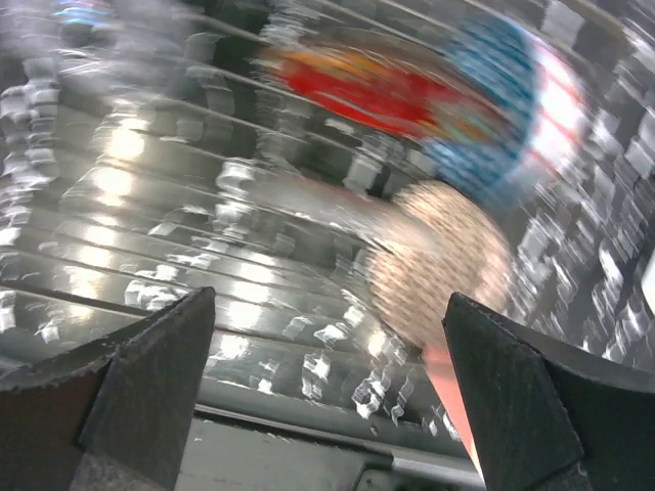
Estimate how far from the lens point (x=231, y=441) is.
About 15.3 inches
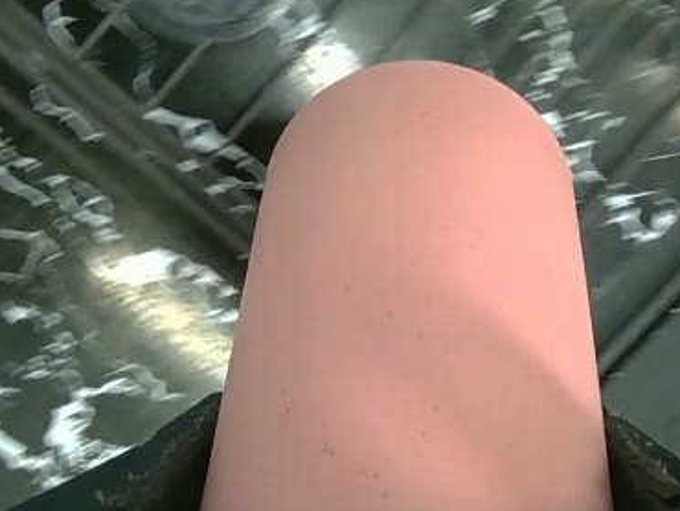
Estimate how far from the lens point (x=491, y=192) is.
About 5.2 inches
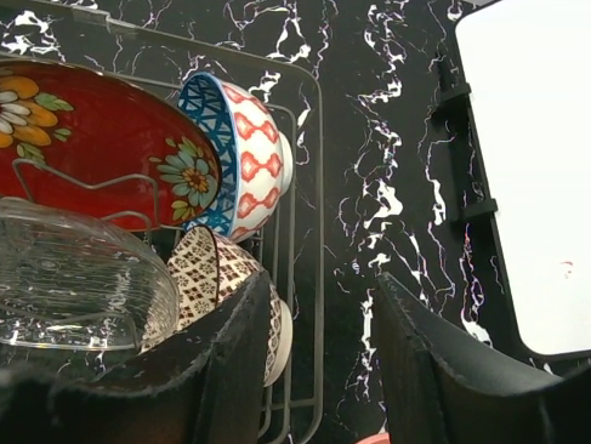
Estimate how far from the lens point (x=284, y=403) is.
About 13.2 inches
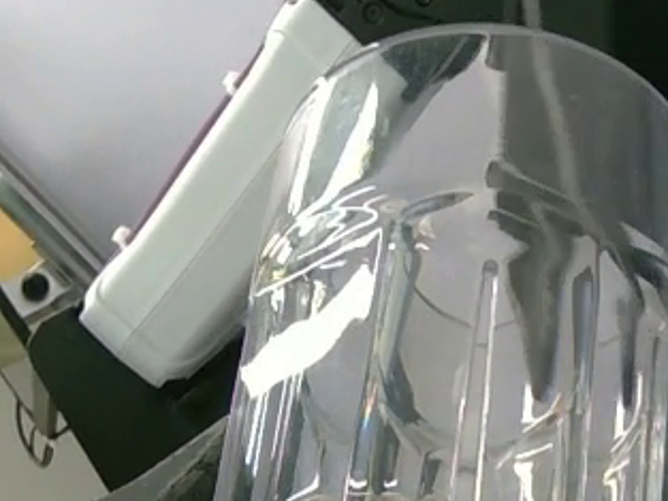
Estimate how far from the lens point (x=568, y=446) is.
About 3.9 inches
